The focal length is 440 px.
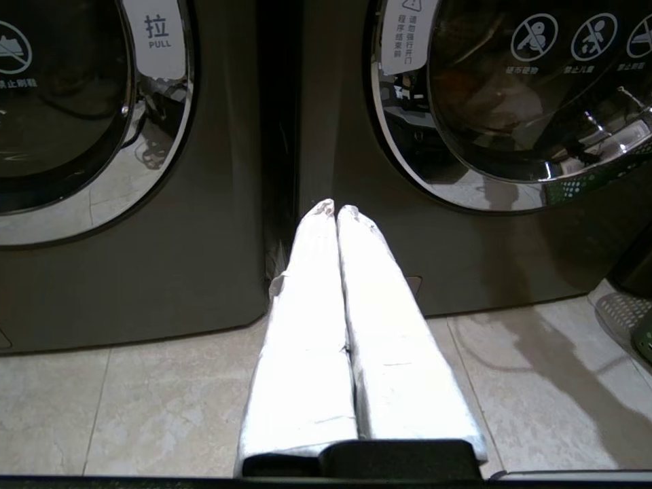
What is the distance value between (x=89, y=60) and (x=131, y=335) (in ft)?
1.670

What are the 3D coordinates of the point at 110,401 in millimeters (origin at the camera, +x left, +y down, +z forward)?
(385, 280, 762)

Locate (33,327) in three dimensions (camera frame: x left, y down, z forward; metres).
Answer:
(0.509, 0.143, 0.735)

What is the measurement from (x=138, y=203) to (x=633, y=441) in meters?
0.892

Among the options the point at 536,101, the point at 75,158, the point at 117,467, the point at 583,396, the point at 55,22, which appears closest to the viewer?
the point at 55,22

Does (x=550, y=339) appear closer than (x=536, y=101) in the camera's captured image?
No

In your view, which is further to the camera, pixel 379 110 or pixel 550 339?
pixel 550 339

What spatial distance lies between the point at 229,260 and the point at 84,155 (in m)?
0.278

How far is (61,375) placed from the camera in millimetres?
788

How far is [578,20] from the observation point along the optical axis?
0.544m

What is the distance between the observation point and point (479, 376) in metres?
0.855

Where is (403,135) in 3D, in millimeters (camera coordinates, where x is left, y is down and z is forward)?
(-100, -144, 600)

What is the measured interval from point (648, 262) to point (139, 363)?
1030 mm

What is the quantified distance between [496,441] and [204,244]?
1.946ft

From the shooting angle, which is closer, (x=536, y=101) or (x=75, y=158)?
(x=75, y=158)

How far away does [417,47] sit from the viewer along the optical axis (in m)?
0.522

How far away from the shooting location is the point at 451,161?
0.644 meters

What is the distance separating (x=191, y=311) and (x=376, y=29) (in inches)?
21.86

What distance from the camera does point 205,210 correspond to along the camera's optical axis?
2.133 ft

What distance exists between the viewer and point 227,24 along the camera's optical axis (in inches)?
19.14

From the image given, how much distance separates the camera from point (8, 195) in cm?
55.7

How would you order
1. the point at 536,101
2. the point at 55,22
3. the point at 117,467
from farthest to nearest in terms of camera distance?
the point at 117,467 > the point at 536,101 > the point at 55,22

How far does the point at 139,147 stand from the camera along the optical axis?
1.794ft
